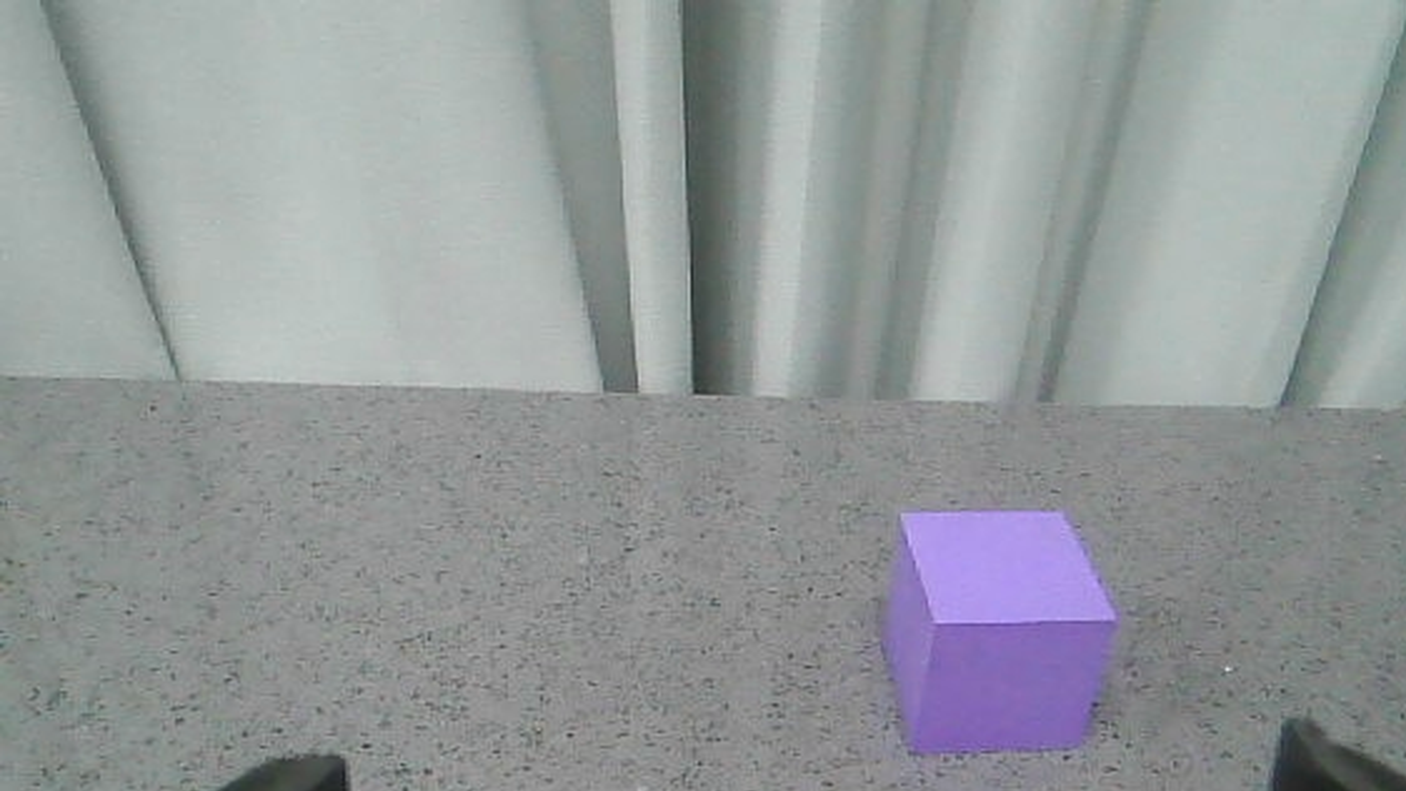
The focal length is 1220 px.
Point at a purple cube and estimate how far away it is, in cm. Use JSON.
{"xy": [1004, 619], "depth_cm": 38.9}
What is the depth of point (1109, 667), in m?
0.465
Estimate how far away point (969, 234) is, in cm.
58.2
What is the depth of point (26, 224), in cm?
52.4
